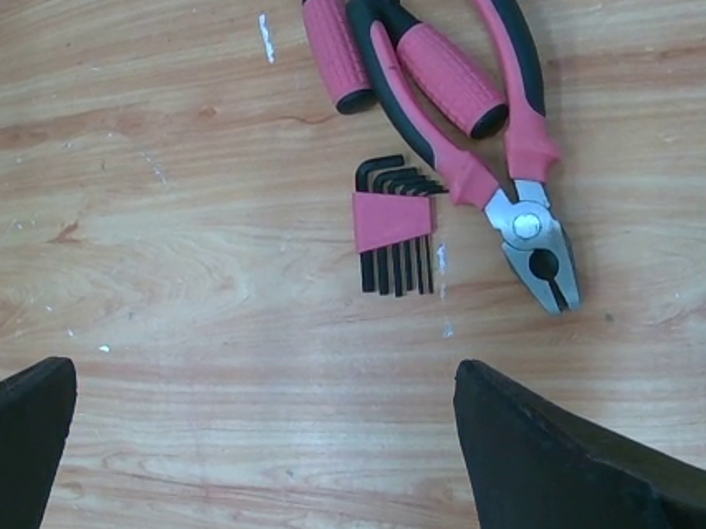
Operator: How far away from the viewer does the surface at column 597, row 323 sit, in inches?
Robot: Around 11in.
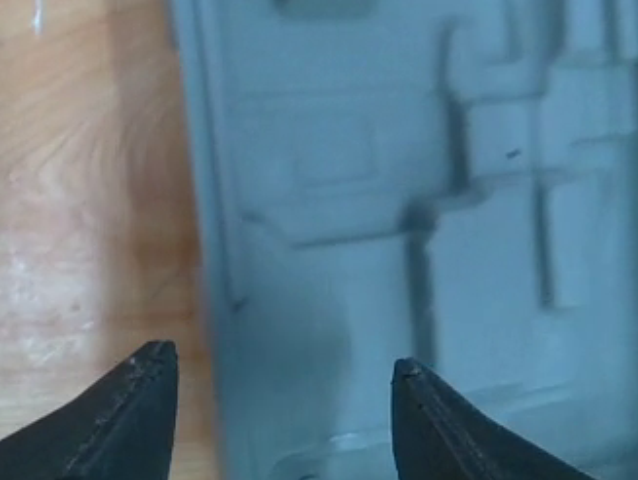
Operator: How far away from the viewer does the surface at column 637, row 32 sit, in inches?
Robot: Around 7in.
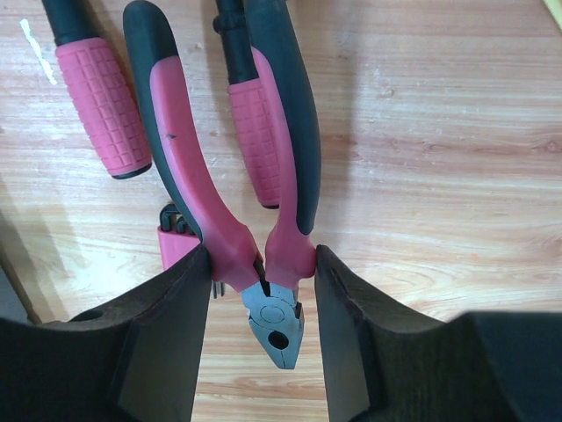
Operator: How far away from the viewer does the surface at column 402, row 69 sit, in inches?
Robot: Around 6in.
